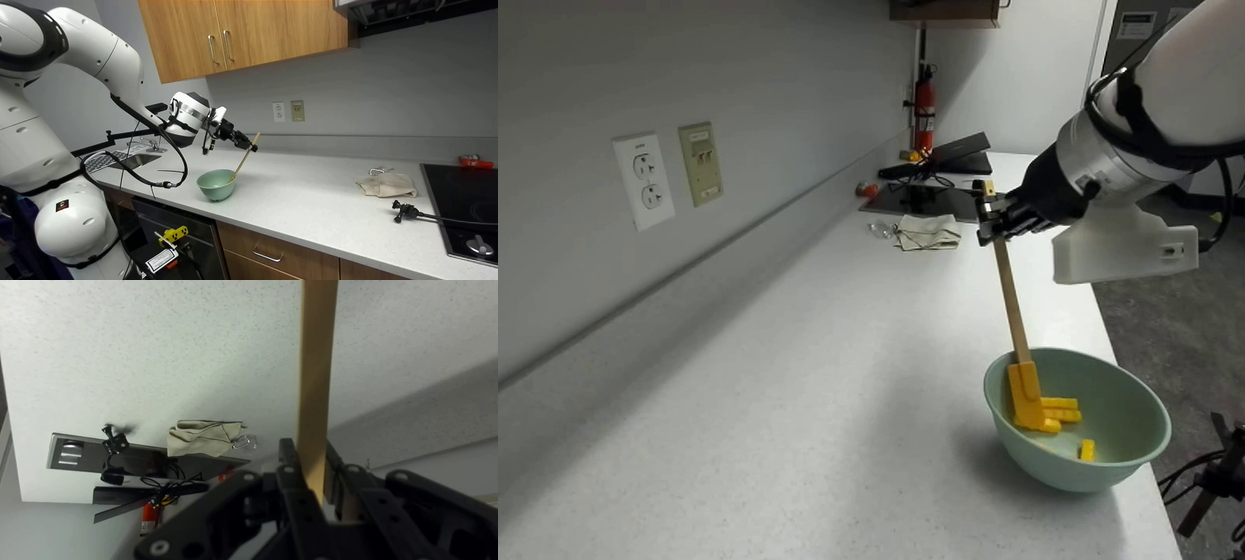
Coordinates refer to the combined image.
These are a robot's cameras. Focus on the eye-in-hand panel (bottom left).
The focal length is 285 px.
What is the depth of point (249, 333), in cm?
35.4
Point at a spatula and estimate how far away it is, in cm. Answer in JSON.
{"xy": [316, 357], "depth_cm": 12.4}
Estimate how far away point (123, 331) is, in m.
0.34
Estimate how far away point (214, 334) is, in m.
0.35
